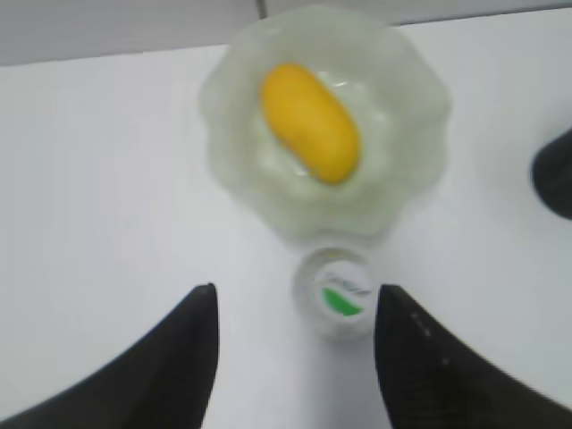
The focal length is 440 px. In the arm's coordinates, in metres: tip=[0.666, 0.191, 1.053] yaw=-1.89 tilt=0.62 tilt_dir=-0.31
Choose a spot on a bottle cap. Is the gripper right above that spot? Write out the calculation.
Bottle cap: at (343, 298)
Going straight down, the gripper lands at: (289, 312)
Offset right in the picture ≈ 0.047 m
Offset up in the picture ≈ 0.013 m
Picture right, in the arm's axes = (cos(yaw), sin(yaw)) = (cos(-1.89), sin(-1.89)) = (-0.314, -0.949)
Picture up, in the arm's axes = (-sin(yaw), cos(yaw)) = (0.949, -0.314)
Move = offset right × picture right + offset up × picture up = 0.047 × (-0.314, -0.949) + 0.013 × (0.949, -0.314) = (-0.002, -0.049) m
Goal = tip + move = (0.666, 0.191) + (-0.002, -0.049) = (0.664, 0.142) m
Length of the move = √((-0.002)² + (-0.049)²) = 0.049 m
Lined up (within 0.02 m)? 0.049 ≥ 0.02, so no
